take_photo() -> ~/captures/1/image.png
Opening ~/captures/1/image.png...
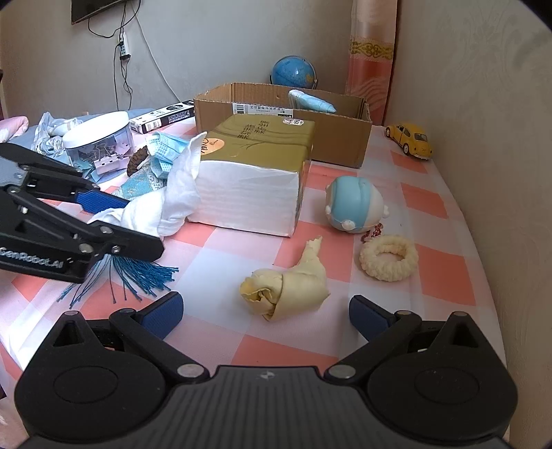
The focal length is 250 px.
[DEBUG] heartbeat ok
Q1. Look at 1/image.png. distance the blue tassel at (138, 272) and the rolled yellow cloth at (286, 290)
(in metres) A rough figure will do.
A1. 0.11 m

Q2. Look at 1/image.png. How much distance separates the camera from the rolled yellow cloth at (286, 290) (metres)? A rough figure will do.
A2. 0.13 m

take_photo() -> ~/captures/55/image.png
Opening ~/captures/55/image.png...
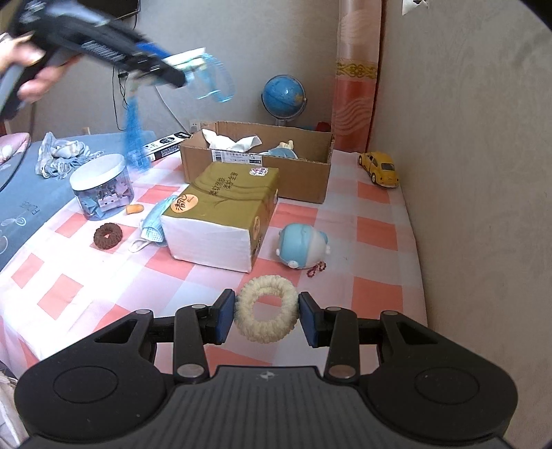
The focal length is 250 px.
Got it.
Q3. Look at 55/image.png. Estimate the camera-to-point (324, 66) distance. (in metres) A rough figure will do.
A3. 1.03 m

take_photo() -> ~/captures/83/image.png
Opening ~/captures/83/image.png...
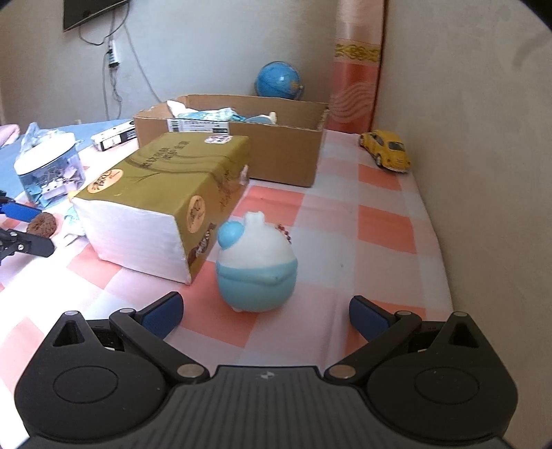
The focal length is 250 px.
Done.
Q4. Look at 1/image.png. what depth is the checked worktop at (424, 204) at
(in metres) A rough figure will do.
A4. 0.24 m

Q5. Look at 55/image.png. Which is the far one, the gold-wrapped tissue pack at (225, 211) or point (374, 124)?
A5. Point (374, 124)

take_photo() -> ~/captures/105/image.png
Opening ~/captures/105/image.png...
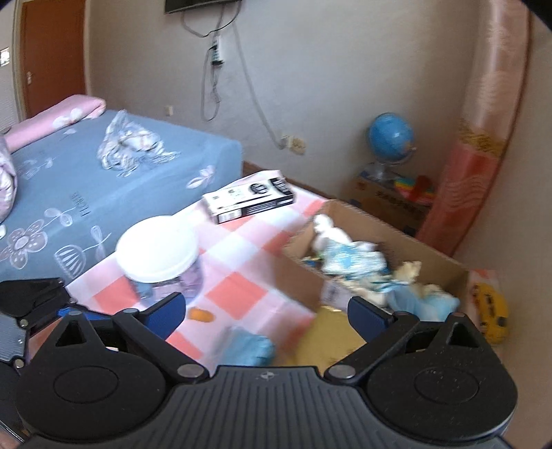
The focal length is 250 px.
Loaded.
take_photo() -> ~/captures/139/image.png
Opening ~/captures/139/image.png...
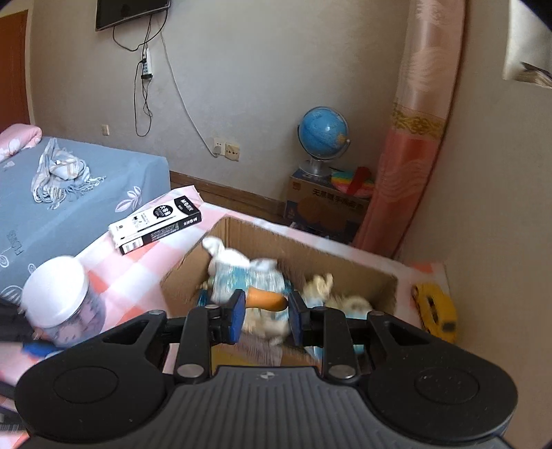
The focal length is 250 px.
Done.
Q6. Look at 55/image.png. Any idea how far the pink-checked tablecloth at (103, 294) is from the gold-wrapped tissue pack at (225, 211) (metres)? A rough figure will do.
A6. 0.16 m

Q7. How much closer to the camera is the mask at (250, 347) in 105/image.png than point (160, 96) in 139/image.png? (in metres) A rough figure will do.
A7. 1.02 m

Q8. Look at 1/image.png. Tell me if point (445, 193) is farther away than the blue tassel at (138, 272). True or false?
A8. True

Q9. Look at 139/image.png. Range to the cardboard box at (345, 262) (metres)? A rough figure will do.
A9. 0.28 m

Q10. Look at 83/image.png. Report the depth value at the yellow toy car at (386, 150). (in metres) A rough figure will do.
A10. 0.31 m

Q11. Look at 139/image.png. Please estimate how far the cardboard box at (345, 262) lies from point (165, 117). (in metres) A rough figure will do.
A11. 1.44 m

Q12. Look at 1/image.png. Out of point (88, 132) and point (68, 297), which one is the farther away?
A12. Point (88, 132)

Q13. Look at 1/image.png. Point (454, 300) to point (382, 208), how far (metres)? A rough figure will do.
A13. 0.09 m

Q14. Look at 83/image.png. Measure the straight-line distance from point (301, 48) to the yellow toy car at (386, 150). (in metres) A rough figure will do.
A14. 0.98 m

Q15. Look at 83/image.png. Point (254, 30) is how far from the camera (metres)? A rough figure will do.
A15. 0.92 m

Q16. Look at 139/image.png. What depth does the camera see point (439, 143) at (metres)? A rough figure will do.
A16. 0.56 m

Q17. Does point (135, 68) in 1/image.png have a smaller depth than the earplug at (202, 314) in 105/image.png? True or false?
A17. False

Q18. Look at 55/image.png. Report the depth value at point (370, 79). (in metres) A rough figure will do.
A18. 0.70 m

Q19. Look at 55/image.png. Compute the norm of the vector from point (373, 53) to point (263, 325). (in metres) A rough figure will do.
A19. 0.90 m

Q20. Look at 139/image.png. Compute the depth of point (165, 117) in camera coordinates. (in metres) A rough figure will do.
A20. 1.31 m

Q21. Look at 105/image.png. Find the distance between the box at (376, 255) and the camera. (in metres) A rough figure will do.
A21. 0.30 m

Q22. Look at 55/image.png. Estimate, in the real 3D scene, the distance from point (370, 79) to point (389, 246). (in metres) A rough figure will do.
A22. 0.71 m

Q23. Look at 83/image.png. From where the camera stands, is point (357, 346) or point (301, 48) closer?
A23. Point (357, 346)

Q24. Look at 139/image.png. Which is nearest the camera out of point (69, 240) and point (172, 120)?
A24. Point (69, 240)

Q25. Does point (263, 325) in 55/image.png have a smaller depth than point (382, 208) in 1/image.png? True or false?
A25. True

